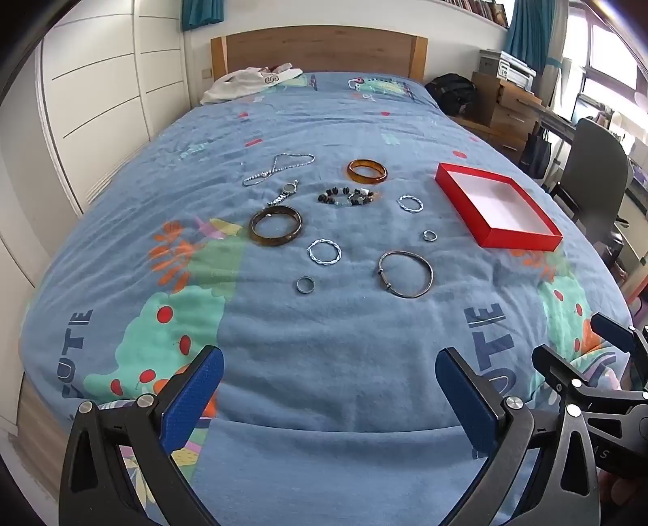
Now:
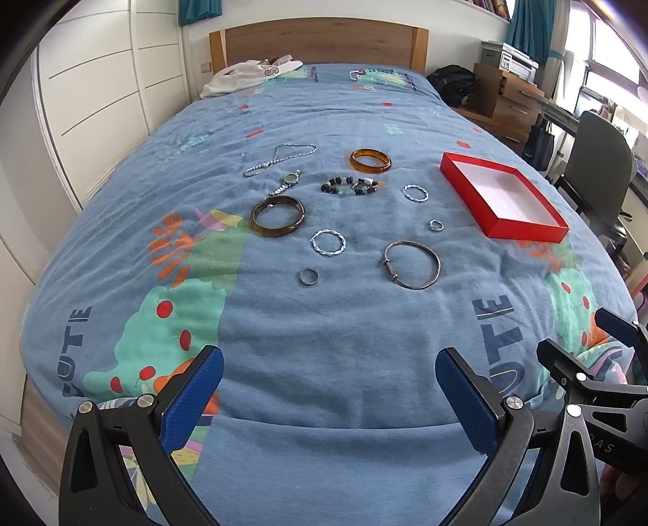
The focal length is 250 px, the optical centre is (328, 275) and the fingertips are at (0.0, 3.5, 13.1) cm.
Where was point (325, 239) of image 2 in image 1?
[321, 248]
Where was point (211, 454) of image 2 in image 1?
[209, 456]
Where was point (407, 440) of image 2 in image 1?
[401, 443]
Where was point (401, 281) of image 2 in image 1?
[394, 290]
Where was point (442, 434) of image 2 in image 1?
[435, 438]
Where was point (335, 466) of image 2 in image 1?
[332, 469]
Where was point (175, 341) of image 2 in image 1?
[175, 345]
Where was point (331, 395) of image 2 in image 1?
[327, 400]
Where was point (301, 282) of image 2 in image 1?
[298, 291]
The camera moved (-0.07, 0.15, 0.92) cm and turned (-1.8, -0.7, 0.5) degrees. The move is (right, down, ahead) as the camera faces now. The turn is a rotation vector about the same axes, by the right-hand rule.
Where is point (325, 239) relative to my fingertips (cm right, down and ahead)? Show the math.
In image 1: (321, 248)
Lens distortion: small
Corrected for the turn = (321, 248) rotated by (1.8, 0.7, -0.5) degrees = (324, 240)
Shift in x = 324 - 325 = -1 px, too small to triangulate
Depth ≈ 30.3 cm
Right of the camera = (x - centre x) × depth / focal length = (325 - 328) × 30.3 / 250 = -0.4 cm
Down from the camera = (y - centre y) × depth / focal length = (239 - 275) × 30.3 / 250 = -4.4 cm
Offset = (right, down, depth) - fingertips = (-0.4, -4.4, 30.3) - (0.0, 3.5, 13.1) = (-0.4, -7.9, 17.2) cm
Is that point where the fingertips would close? no
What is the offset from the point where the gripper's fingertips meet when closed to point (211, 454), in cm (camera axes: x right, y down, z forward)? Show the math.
In image 1: (209, 456)
Lens distortion: too large to triangulate
Depth ≈ 15.4 cm
Right of the camera ≈ -10.0 cm
Down from the camera ≈ 15.3 cm
Offset = (right, down, depth) - fingertips = (-10.0, 15.3, 15.4) - (0.0, 3.5, 13.1) = (-10.0, 11.8, 2.3) cm
Is that point where the fingertips would close? no
